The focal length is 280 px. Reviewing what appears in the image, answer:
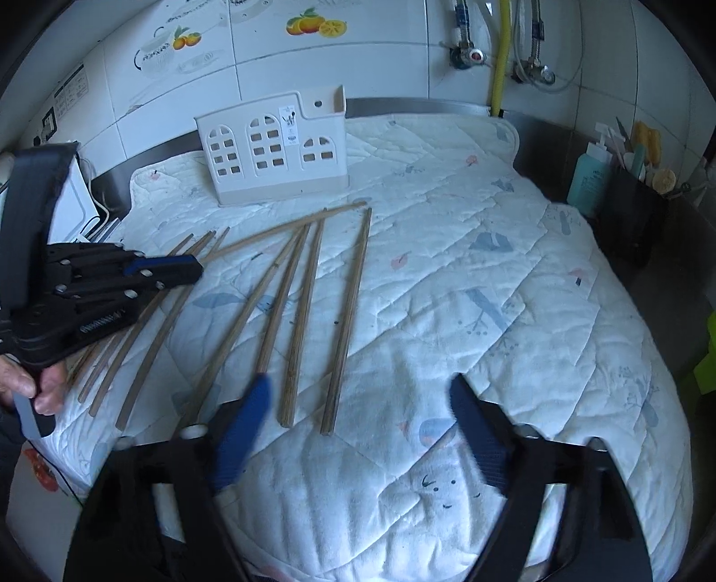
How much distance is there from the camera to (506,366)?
6.04 inches

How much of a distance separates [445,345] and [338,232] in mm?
157

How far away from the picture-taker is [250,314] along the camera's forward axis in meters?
0.200

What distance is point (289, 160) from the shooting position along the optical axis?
0.991 ft

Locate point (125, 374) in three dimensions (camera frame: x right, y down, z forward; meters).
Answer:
(-0.191, 0.058, 0.163)

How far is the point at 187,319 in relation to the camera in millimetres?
199

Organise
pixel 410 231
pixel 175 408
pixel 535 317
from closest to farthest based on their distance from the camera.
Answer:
pixel 175 408, pixel 535 317, pixel 410 231

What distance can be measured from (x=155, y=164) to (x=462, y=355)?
2.044ft

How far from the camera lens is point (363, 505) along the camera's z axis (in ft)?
0.352

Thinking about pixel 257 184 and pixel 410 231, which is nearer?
pixel 410 231

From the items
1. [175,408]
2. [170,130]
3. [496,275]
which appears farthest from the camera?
[170,130]

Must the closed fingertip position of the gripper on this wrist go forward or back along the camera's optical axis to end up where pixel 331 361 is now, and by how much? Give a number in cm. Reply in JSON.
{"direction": "forward", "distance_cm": 3.9}

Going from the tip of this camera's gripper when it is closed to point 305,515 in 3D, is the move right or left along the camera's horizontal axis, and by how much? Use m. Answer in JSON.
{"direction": "left", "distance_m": 0.026}

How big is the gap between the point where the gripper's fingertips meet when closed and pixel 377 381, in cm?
3.0

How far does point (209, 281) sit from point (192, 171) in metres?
0.354

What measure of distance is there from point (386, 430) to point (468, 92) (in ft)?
1.711

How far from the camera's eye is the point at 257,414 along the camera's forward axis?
0.094 m

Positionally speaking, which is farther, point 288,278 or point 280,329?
point 288,278

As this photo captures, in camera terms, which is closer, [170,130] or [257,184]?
[257,184]

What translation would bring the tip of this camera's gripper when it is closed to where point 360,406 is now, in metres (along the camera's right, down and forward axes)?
(0.001, 0.020, 0.017)

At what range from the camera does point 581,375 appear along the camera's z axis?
139 mm

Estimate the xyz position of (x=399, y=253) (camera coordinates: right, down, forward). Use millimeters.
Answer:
(38, -45, 238)

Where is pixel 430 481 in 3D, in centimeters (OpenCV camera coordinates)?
(3.7, 8.8, 11.3)

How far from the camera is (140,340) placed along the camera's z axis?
0.186m

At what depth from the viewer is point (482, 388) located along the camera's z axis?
148 mm

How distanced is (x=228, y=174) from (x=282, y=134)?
0.095 metres

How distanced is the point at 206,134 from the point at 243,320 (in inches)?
10.44
